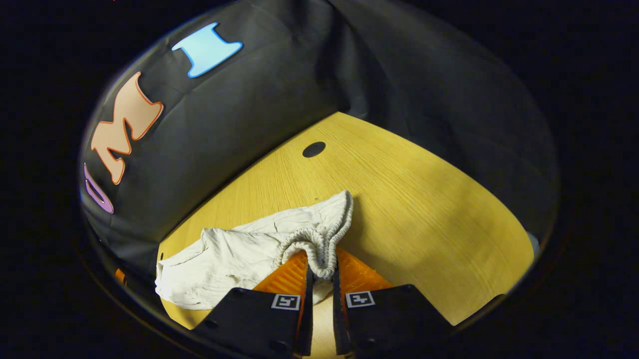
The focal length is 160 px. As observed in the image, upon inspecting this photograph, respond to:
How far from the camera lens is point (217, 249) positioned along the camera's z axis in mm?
215

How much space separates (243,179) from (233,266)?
0.886 ft

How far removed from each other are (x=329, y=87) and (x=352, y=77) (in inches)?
3.64

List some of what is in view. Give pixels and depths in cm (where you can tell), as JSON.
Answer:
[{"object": "elastic waistband", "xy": [319, 250]}, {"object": "trousers", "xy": [229, 259], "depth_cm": 19.6}]

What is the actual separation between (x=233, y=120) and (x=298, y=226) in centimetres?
33.1

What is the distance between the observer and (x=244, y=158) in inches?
15.96

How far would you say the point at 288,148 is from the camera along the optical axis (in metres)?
0.405

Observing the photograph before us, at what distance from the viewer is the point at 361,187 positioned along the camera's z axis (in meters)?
0.219

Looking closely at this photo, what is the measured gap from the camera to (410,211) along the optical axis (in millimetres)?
164

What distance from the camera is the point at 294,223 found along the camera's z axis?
0.211m

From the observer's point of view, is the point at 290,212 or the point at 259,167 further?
the point at 259,167

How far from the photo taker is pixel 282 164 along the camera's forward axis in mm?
357

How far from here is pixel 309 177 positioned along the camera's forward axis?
11.25 inches

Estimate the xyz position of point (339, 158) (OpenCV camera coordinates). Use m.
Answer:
(0.035, -0.051, 0.287)

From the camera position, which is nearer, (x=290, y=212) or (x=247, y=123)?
(x=290, y=212)

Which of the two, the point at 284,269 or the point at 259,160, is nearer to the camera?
the point at 284,269

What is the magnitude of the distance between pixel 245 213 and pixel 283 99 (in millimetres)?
329

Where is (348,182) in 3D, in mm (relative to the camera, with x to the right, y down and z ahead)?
(42, -2, 237)
